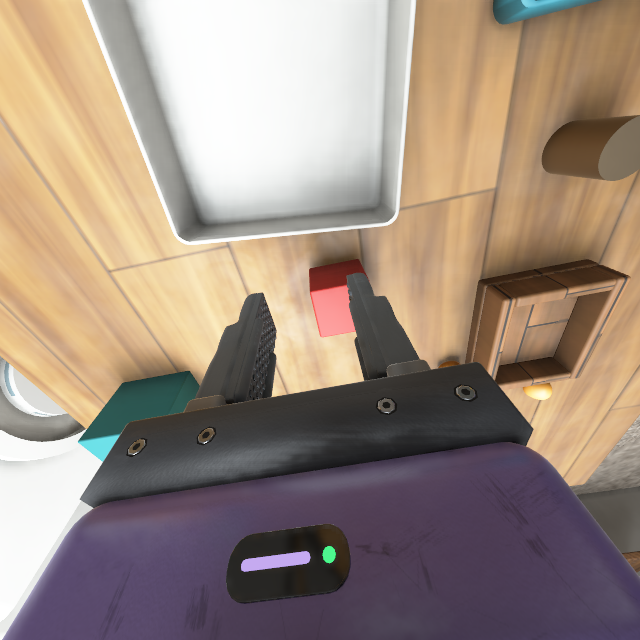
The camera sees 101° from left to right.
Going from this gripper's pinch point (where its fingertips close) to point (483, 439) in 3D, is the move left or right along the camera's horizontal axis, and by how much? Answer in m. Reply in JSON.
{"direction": "right", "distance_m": 0.038}

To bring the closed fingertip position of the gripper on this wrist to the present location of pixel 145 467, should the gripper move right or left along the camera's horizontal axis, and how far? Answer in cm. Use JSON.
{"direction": "left", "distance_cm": 3.3}

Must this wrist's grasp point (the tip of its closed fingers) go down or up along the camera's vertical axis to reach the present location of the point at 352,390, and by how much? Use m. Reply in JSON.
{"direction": "down", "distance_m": 0.027}

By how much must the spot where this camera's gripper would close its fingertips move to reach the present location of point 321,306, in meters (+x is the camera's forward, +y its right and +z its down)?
(0.070, 0.007, -0.002)

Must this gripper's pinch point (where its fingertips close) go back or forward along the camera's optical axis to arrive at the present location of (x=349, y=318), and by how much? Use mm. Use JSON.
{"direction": "forward", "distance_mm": 78}

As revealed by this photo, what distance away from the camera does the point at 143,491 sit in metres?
0.055

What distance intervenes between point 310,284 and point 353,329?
57mm

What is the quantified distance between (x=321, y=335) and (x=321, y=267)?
65 millimetres

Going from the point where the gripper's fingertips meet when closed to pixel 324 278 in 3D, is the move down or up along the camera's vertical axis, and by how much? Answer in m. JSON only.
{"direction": "up", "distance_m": 0.027}

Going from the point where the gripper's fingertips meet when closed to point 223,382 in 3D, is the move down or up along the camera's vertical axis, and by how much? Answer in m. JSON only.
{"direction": "down", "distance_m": 0.031}

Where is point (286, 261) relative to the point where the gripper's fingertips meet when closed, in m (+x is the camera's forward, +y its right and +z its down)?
(0.098, -0.026, -0.047)

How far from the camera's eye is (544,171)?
8.63 inches

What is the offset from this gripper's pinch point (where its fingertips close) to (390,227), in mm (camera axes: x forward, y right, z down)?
(85, 70, -75)

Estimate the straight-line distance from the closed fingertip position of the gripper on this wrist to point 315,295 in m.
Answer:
0.065

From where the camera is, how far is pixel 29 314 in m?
0.270

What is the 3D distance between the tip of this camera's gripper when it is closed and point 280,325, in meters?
0.145

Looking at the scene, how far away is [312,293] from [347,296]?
29 millimetres

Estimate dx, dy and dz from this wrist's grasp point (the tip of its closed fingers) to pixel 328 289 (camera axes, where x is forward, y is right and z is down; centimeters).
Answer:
(6.2, 1.3, -1.6)

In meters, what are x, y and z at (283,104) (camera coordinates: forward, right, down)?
(0.184, -0.026, -0.152)

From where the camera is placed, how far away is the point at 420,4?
163mm
